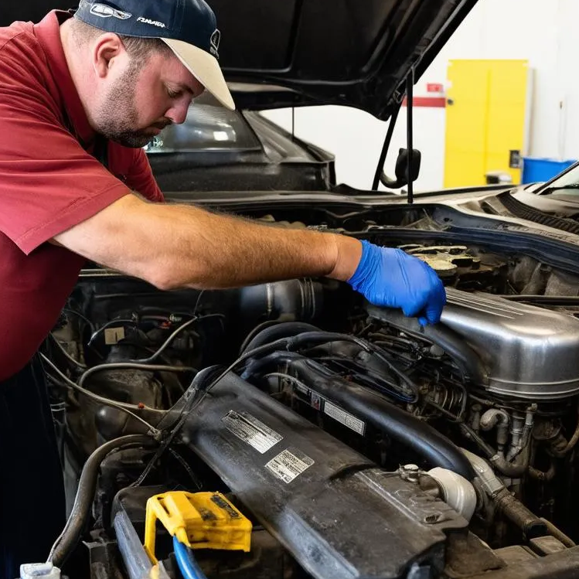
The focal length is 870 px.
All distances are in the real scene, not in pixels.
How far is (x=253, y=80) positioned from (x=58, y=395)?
1345mm

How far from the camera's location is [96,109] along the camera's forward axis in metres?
1.72

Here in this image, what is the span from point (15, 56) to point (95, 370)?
0.98m

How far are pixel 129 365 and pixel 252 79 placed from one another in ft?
4.08

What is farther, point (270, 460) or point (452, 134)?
point (452, 134)

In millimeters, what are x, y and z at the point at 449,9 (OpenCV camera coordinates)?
(527, -920, 2863)

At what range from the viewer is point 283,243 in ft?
5.29

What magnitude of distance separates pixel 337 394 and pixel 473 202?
142 cm

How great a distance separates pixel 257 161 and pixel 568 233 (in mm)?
1556

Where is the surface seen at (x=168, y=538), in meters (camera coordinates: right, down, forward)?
(-0.21, 0.42, 1.45)

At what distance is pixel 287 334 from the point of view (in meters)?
2.24

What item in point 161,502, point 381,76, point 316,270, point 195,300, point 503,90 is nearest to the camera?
point 161,502

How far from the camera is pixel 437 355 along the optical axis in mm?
1870

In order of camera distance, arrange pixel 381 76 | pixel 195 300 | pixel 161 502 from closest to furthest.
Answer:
pixel 161 502 → pixel 195 300 → pixel 381 76

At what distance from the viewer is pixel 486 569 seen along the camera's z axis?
4.31 feet

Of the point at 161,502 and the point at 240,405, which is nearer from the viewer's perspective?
the point at 161,502

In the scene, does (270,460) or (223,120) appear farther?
(223,120)

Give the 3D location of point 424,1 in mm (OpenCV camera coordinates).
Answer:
(446, -949, 2867)

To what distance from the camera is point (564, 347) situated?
170 centimetres

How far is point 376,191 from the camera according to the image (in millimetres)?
3522

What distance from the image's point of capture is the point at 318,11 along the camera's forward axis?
2.89m

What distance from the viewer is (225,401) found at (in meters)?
1.96

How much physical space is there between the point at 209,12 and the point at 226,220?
1.41 feet
